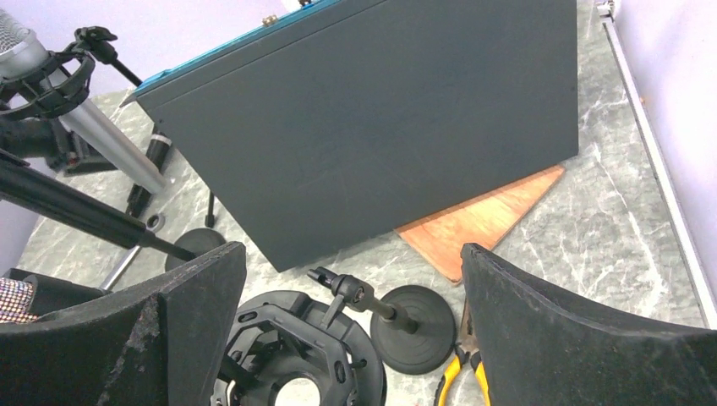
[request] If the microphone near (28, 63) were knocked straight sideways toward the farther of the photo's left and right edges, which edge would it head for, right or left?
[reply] right
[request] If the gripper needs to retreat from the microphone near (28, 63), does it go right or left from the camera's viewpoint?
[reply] right
